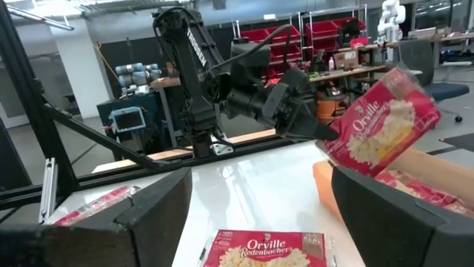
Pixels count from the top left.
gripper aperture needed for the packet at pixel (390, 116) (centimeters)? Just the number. 9.4
